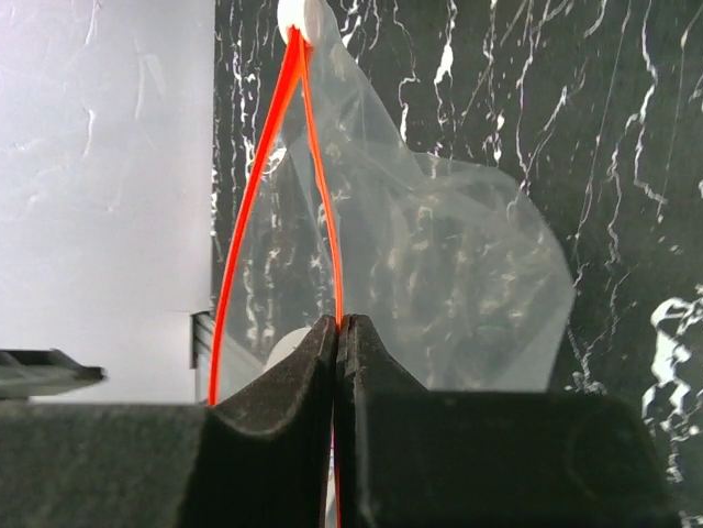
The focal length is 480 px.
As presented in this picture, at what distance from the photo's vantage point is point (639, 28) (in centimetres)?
25.8

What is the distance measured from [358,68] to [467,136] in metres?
0.137

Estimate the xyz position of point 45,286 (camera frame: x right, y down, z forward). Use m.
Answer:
(-0.379, 0.028, 0.597)

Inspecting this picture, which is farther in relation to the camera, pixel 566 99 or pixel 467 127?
pixel 467 127

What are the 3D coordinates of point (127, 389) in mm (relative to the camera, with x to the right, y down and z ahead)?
(-330, 186, 710)

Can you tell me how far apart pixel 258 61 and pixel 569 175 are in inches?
15.37

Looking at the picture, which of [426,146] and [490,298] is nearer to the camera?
[490,298]

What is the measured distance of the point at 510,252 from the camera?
332 millimetres

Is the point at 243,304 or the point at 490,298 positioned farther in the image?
the point at 243,304

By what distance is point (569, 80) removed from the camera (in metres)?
0.290

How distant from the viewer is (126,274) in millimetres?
660

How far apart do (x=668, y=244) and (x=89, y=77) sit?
611mm

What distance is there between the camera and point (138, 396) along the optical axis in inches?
28.46

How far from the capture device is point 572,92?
0.289m

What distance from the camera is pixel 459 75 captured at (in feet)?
1.145

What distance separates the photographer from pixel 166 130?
0.641 metres

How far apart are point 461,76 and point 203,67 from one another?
42.0cm

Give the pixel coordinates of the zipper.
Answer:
(339, 297)
